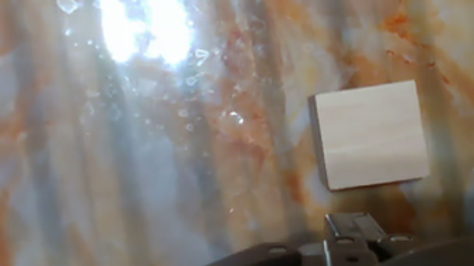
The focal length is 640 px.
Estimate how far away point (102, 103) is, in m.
0.365
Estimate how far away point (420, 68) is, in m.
0.367
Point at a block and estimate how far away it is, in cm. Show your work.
Location: (367, 119)
Edges: (316, 144), (422, 128)
Span in the image = sqrt((422 - 316)^2 + (144 - 128)^2) = 107 px
Actual span: about 5.3 cm
Distance = focal length * actual span / span in the image = 640 * 5.3 / 107 = 31.7 cm
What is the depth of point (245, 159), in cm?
36.5
